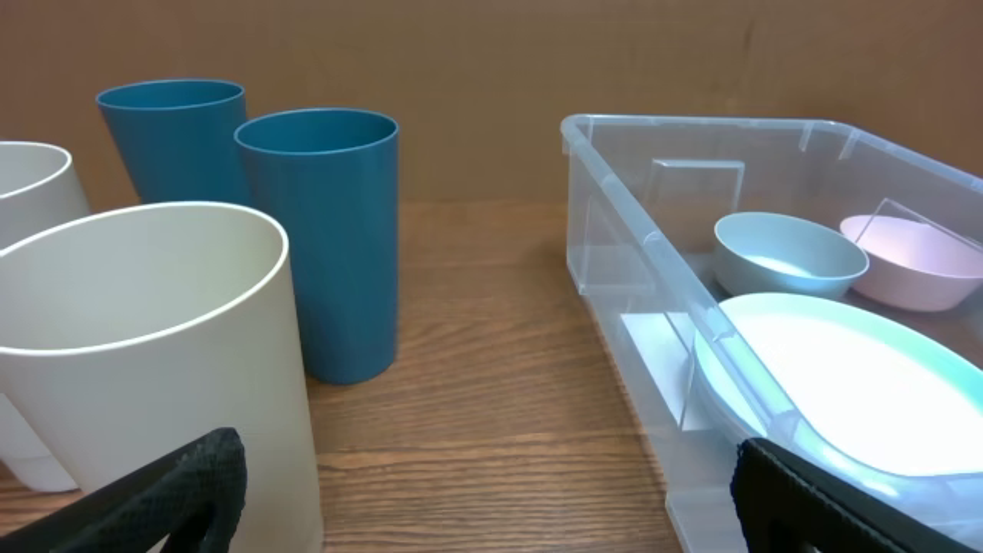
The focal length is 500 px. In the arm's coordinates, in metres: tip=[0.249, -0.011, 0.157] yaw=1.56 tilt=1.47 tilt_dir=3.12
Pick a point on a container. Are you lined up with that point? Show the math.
Container: pixel (667, 171)
Spot straight below the gripper: below the image
Error right in the image: about 0.165 m
Error up in the image: about 0.380 m
Image right, in the arm's axes = (cos(yaw), sin(yaw)) = (cos(1.56), sin(1.56)) = (0.011, 1.000)
Image up, in the arm's axes = (-sin(yaw), cos(yaw)) = (-1.000, 0.011)
Move = error right * image right + error up * image up = 0.165 * (0.011, 1.000) + 0.380 * (-1.000, 0.011) = (-0.378, 0.169) m
Target = tip + move = (0.249, -0.011) + (-0.378, 0.169) = (-0.129, 0.158) m
Distance to move = sqrt((-0.378)^2 + 0.169^2) = 0.414 m
Lined up (within 0.02 m)? 0.414 >= 0.02, so no
